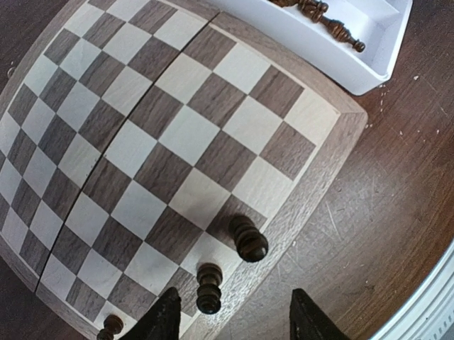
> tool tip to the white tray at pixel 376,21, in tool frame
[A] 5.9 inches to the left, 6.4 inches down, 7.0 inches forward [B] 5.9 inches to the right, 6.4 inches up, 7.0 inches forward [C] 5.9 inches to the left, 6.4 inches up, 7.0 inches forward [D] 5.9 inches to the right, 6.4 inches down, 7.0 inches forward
B
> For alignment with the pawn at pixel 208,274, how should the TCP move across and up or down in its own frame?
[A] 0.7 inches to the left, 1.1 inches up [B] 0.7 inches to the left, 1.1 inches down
B
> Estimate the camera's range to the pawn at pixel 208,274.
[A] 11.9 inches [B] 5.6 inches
B
